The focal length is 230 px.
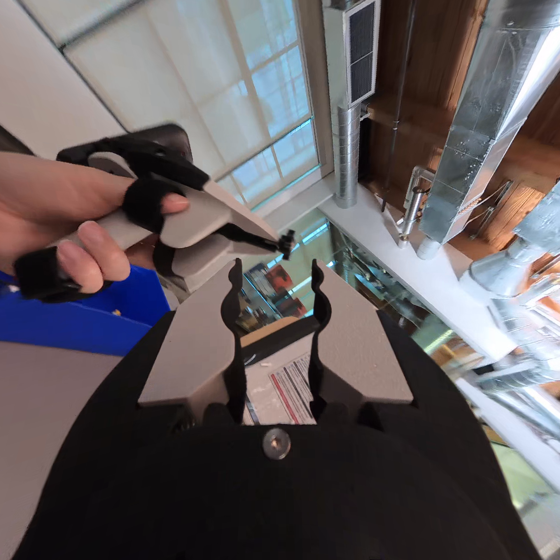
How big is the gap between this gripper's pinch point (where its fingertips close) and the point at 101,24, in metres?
2.850

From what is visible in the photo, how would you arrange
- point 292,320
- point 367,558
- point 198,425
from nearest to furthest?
1. point 367,558
2. point 198,425
3. point 292,320

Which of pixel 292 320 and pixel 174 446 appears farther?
pixel 292 320

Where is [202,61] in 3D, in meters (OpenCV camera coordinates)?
(-0.731, -2.063, 2.217)

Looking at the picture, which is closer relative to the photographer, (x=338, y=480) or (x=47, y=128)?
(x=338, y=480)

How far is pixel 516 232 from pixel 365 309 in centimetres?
249.0

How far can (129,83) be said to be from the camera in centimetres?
206.3

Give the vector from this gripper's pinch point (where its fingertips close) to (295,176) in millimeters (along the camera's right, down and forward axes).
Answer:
(237, -1604, 3533)

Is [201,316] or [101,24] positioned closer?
[201,316]

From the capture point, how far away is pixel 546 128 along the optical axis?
5.902 ft

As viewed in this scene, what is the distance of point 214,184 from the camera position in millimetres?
168

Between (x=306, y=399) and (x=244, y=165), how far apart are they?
3.227 metres

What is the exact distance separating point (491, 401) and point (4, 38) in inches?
230.77

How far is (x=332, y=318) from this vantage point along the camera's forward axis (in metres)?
0.089

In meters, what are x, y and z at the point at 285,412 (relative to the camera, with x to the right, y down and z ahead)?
(0.010, 0.272, 0.481)

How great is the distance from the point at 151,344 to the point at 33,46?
9.348ft

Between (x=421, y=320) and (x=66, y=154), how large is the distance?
15.725ft

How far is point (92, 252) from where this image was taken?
14.9 cm

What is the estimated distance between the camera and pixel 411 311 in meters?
4.214

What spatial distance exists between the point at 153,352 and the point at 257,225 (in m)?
0.116

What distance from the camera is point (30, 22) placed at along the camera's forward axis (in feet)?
5.199

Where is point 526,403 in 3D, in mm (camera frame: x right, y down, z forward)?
(2769, 1385, 2635)

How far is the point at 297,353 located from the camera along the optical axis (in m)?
0.562

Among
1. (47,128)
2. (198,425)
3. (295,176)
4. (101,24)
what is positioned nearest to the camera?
(198,425)

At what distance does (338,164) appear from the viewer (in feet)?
9.946

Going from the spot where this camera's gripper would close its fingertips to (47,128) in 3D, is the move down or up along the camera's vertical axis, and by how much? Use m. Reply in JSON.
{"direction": "up", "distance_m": 1.245}

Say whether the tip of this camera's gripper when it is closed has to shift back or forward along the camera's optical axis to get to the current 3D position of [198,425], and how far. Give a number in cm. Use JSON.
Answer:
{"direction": "back", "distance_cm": 8.6}
